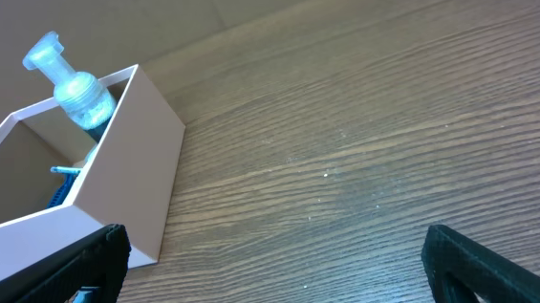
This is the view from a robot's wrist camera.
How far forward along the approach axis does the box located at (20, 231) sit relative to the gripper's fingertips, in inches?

4.0 in.

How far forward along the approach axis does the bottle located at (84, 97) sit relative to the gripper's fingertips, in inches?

8.4 in.

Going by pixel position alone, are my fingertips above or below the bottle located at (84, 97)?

Below.

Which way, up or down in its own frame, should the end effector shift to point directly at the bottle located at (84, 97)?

Down.

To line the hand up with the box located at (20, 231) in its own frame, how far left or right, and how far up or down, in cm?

Left by 18.5 cm, down by 9.1 cm.

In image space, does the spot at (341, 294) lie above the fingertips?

No.

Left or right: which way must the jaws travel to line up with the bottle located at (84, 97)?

Left.

